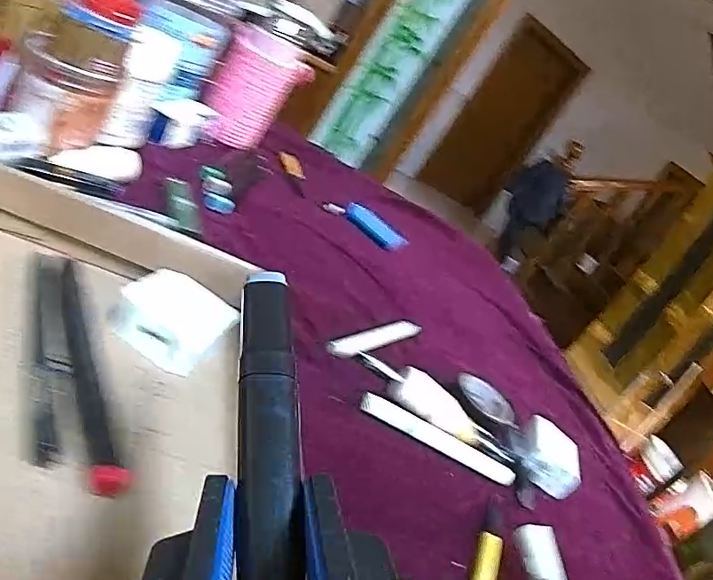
1. Would you say the pink basket @ x=259, y=83 or point x=436, y=466 is farther from the camera? Tell me briefly. It may not be in the frame, in which case answer None.
Probably the pink basket @ x=259, y=83.
2. Please report the distance between the lens and point x=652, y=132. Tell me briefly.
Around 480.9 cm.
3. Any black marker in view?
Yes
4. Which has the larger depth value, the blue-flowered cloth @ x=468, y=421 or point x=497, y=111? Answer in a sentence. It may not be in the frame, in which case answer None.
None
5. The small white block @ x=175, y=318 is how far from the camera? Tell me briefly. It may not be in the frame, in which case answer None.
26.0 cm from the camera.
